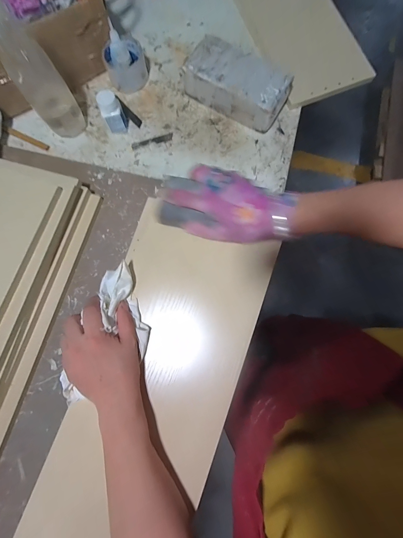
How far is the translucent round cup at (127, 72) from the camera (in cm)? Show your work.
Edge pixels: (121, 38), (139, 90)
Actual size ≈ 11.8 cm
Size in pixels = sqrt((139 - 121)^2 + (90 - 38)^2) = 55 px
Focal length ≈ 240 px
Distance = focal length * actual size / size in pixels = 240 * 11.8 / 55 = 51.5 cm
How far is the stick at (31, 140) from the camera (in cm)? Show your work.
Edge pixels: (7, 129), (49, 149)
Actual size ≈ 10.0 cm
Size in pixels = sqrt((49 - 7)^2 + (149 - 129)^2) = 47 px
Distance = focal length * actual size / size in pixels = 240 * 10.0 / 47 = 51.1 cm
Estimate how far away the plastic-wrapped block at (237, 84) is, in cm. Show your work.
Edge pixels: (187, 58), (282, 108)
Actual size ≈ 22.2 cm
Size in pixels = sqrt((282 - 187)^2 + (108 - 58)^2) = 107 px
Distance = focal length * actual size / size in pixels = 240 * 22.2 / 107 = 49.8 cm
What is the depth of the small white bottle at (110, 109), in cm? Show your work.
Edge pixels: (102, 90), (121, 134)
Actual size ≈ 9.5 cm
Size in pixels = sqrt((121 - 102)^2 + (134 - 90)^2) = 48 px
Distance = focal length * actual size / size in pixels = 240 * 9.5 / 48 = 47.5 cm
